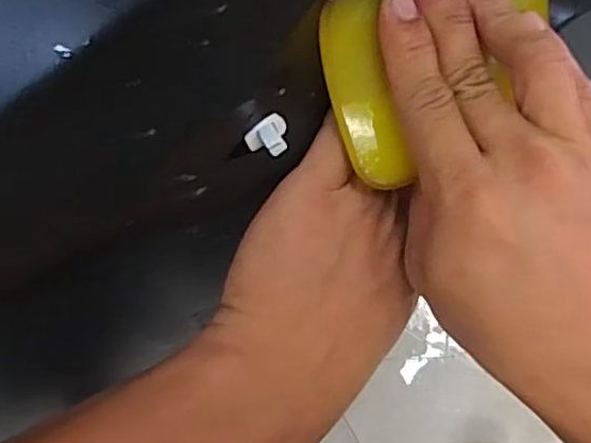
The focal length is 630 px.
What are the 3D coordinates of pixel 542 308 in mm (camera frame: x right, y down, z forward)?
(82, 29, 205)

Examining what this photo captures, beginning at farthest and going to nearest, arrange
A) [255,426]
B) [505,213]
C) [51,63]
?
[255,426]
[505,213]
[51,63]

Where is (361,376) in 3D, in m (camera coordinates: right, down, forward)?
(0.026, 0.061, 0.247)

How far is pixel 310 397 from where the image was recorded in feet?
0.756

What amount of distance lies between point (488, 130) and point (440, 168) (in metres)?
0.024

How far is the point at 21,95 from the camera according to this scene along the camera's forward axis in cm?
18.1

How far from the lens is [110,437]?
0.214 meters

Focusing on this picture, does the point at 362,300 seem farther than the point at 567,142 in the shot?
Yes

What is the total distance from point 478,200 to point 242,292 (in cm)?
9.3

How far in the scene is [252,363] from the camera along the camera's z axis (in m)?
0.225

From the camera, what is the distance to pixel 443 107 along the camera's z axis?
215mm

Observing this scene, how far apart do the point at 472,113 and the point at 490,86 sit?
0.013 m

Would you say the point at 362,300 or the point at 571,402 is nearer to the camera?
the point at 571,402

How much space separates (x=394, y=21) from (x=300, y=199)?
0.238 ft

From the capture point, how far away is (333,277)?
237 millimetres

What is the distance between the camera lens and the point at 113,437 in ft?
0.702

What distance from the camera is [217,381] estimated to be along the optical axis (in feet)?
0.717

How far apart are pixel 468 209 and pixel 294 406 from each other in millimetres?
93

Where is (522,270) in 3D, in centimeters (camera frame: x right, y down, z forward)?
(7.5, 1.6, 20.4)

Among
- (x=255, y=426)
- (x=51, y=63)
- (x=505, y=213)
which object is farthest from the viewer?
(x=255, y=426)

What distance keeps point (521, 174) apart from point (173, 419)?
14.1 cm

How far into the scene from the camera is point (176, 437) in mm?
213

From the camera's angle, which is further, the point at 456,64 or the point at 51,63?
the point at 456,64
